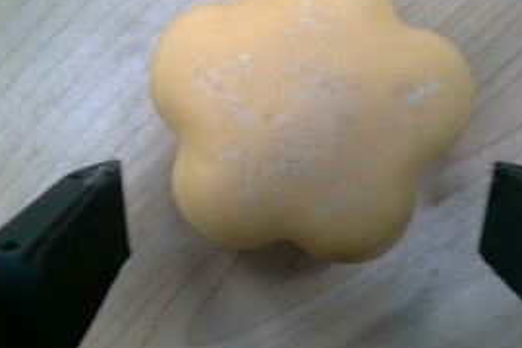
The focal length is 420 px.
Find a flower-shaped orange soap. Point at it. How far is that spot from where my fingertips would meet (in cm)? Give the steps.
Where the fingertips would meet: pixel (298, 183), depth ≈ 11.2 cm
Flower-shaped orange soap: pixel (314, 95), depth ≈ 6.8 cm
Ahead = object depth − fingertip depth = 6.8 − 11.2 = -4.4 cm
Right of the fingertips ≈ -0.1 cm
Down from the fingertips ≈ -1.5 cm
Straight-line distance = √(ahead² + right² + down²) = √((-4.4)² + (-0.1)² + (-1.5)²) = 4.6 cm
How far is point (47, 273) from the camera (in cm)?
6.4
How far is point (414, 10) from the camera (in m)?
0.103
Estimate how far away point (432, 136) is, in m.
0.071
